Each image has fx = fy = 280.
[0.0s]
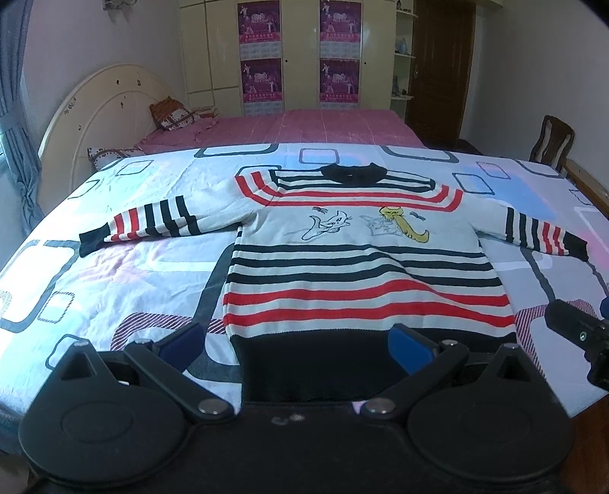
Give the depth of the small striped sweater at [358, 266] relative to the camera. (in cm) Approximately 39.6 cm
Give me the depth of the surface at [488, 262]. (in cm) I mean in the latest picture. Approximately 39.9 cm
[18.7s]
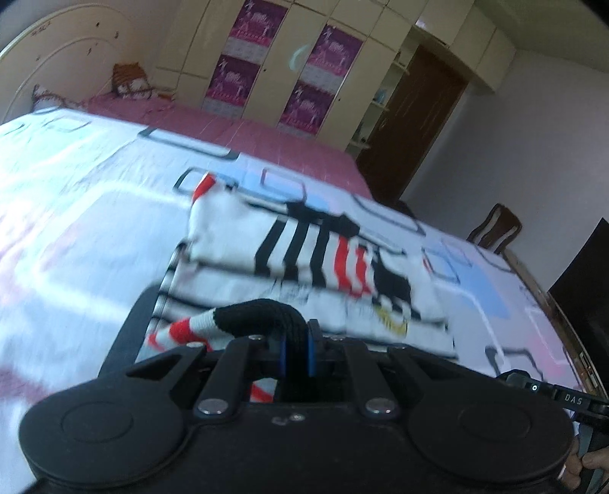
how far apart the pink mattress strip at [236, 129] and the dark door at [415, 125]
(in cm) Approximately 239.8 cm
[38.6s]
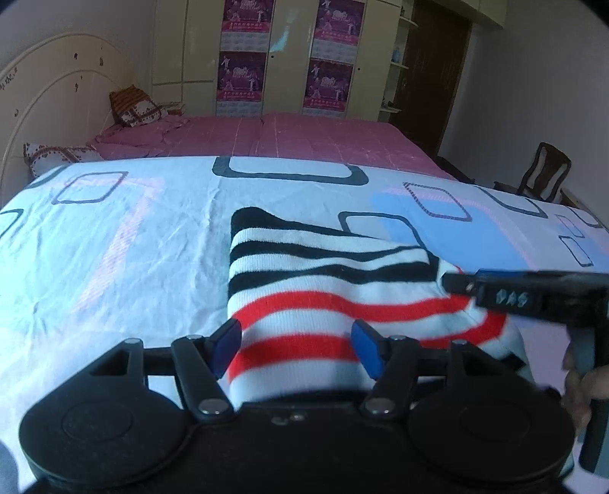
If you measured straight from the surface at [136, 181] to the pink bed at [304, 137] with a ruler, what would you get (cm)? Approximately 110.6 cm
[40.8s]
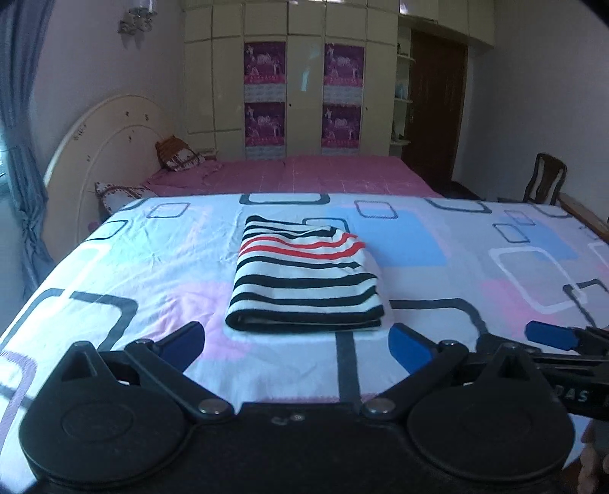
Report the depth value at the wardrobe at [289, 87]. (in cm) Approximately 229.7 cm
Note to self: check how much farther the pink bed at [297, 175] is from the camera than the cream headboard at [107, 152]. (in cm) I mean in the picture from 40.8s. Approximately 57.0 cm
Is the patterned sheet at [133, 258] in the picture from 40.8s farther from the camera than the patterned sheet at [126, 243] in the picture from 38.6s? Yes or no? Yes
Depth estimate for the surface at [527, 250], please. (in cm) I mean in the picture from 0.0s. Approximately 42.9 cm
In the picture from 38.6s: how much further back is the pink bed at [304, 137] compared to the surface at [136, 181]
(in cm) Approximately 95.8 cm
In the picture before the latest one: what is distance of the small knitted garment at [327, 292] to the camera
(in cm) Approximately 18.0 cm
